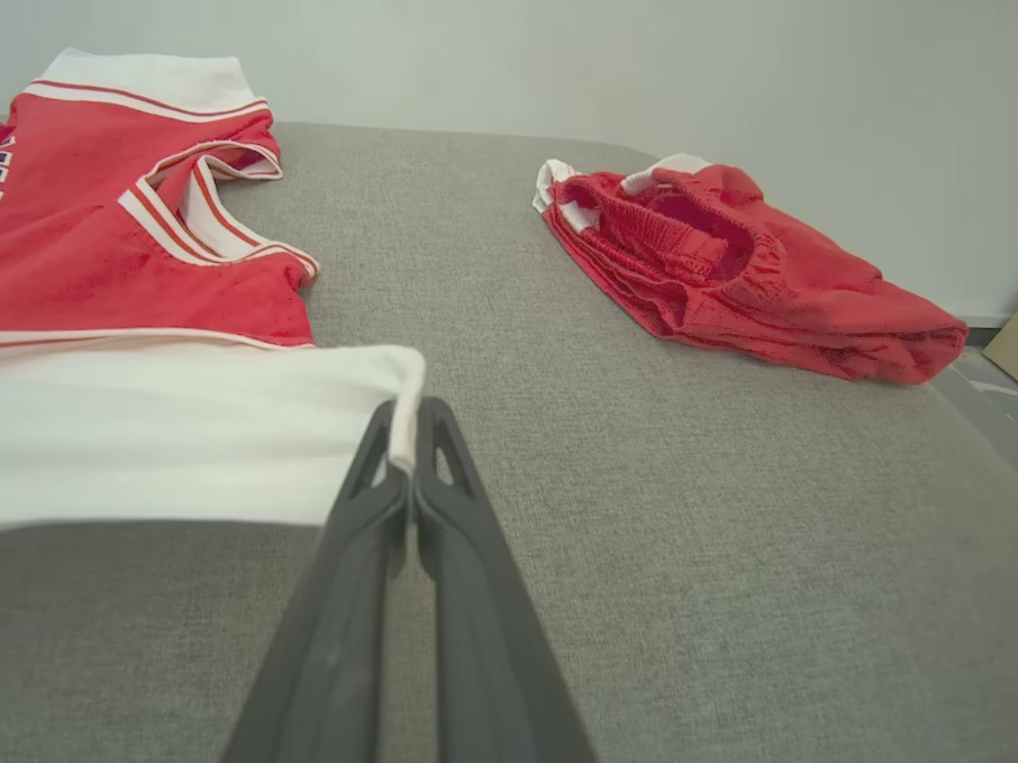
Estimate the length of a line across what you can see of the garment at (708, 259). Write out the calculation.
Actual span ≈ 17.0 cm
Edges: (585, 175), (882, 379)
Span in the image = √((882 - 585)² + (379 - 175)²) = 360 px
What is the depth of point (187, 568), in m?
0.152
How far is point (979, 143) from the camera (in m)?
0.711
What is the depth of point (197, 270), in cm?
22.5
